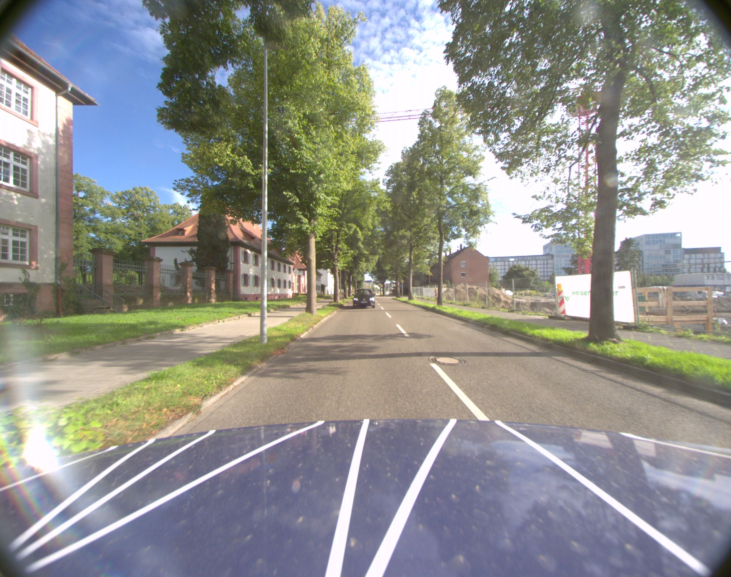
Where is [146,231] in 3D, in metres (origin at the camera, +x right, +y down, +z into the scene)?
(-31.77, -8.58, 37.00)

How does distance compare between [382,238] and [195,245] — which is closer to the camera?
[195,245]

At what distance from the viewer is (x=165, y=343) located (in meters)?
7.54

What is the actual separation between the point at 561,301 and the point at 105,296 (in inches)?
945

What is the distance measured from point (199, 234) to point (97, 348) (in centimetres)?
2361

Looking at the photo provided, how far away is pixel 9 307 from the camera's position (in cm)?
1100

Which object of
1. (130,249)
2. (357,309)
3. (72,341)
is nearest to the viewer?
(72,341)

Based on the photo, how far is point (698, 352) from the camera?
6.00 metres

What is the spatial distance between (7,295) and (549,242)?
851 inches

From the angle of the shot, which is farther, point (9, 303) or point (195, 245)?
point (195, 245)

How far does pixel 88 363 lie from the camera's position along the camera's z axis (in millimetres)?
5451

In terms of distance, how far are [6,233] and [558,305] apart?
24.2 meters

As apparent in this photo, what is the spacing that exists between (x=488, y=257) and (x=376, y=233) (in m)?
42.3

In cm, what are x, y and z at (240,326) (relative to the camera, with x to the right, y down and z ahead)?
(-539, 150, 1097)

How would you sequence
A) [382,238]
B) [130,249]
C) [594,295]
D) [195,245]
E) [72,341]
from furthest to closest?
[130,249]
[382,238]
[195,245]
[72,341]
[594,295]

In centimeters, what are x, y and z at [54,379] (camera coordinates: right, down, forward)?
(-553, 155, 454)

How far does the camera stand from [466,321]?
12.6 metres

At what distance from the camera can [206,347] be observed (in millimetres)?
7157

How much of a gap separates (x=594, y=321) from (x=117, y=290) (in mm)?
25340

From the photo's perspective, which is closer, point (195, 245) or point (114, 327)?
point (114, 327)

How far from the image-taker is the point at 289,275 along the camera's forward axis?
5049 centimetres

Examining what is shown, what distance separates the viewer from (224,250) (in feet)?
89.9

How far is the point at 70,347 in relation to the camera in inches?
241
